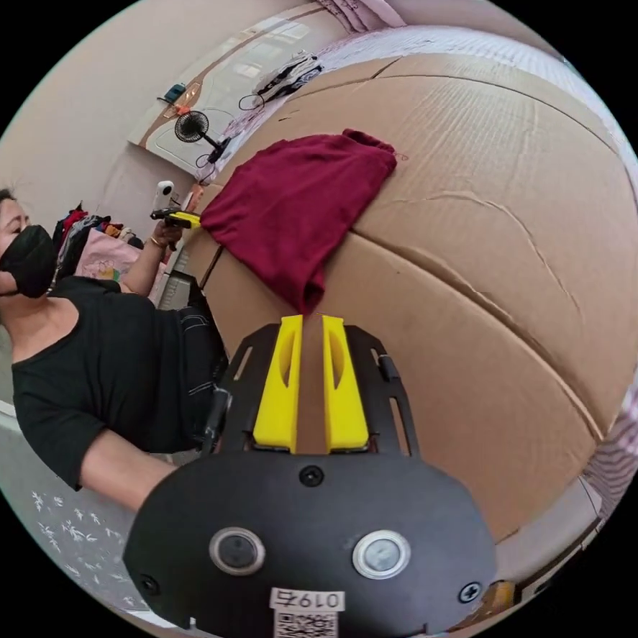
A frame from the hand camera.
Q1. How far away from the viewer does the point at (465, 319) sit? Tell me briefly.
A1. Looks like 0.204 m.

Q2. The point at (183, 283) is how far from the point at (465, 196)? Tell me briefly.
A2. Straight line: 1.896 m.

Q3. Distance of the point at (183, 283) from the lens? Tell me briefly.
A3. Depth: 1.501 m.

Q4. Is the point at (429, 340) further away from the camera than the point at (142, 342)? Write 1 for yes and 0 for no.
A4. 0

